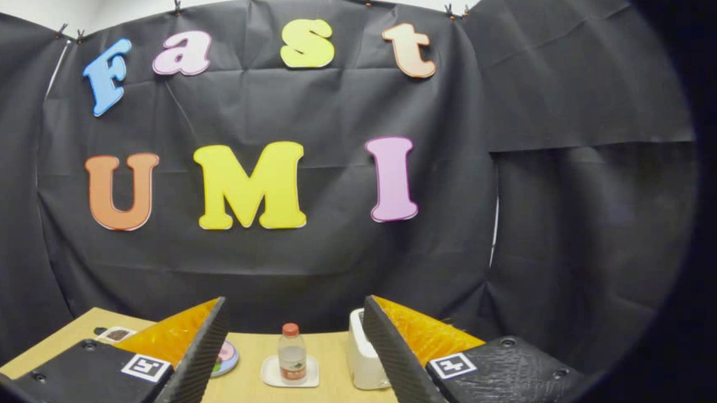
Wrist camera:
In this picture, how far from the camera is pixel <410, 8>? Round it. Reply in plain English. Somewhere near 90 cm.
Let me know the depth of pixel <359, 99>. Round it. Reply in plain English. It's roughly 83 cm from the lens.
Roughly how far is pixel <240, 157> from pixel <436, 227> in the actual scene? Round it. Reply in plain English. Close to 69 cm.
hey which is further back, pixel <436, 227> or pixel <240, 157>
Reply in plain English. Pixel <436, 227> is more distant.
